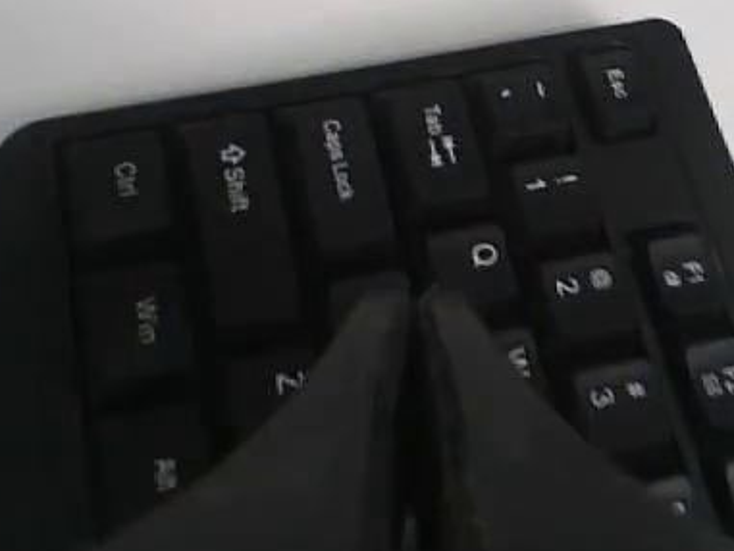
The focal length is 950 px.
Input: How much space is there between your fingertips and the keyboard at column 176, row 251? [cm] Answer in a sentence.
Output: The Euclidean distance from the gripper fingertips to the keyboard at column 176, row 251 is 6.3 centimetres.
